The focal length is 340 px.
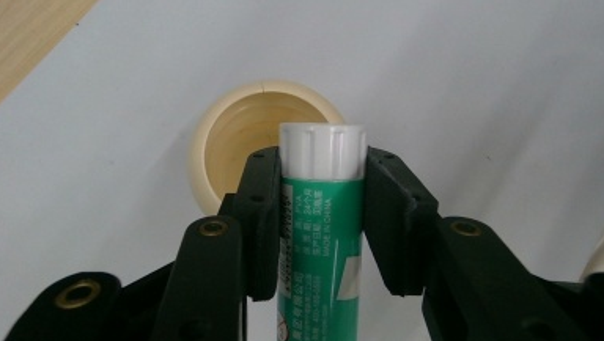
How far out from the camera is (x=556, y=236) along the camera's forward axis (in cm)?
30.5

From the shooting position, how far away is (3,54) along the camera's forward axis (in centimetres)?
31.6

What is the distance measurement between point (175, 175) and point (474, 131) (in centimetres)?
27.2

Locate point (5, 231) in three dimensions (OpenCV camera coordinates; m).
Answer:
(-0.241, 0.050, 0.271)

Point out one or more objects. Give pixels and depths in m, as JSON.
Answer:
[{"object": "glue stick", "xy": [321, 220], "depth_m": 0.089}]

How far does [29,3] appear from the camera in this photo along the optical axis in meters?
0.326

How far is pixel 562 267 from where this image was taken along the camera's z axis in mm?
300

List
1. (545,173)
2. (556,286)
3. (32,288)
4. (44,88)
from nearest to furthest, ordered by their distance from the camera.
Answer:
(556,286) < (32,288) < (44,88) < (545,173)

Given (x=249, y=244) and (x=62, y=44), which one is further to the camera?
(x=62, y=44)

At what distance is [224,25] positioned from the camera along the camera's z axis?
1.032 ft

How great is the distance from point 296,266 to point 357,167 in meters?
0.031

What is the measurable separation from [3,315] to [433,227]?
0.336 meters

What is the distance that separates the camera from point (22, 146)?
0.283 meters

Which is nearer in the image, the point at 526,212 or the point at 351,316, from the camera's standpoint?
the point at 351,316

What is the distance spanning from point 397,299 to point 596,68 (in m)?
0.302

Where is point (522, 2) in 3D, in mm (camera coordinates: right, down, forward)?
(224, -171, 346)

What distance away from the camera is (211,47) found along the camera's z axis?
1.017 ft

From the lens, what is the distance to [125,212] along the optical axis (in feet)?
0.920
